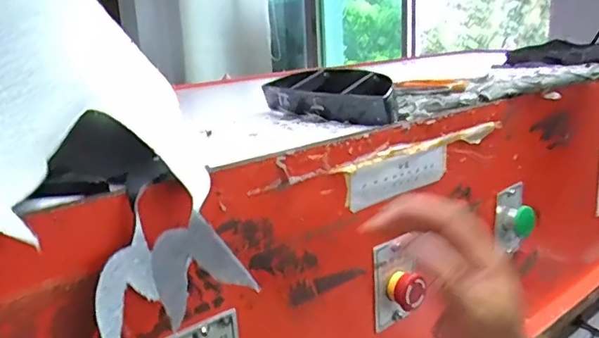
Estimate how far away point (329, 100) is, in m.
0.539
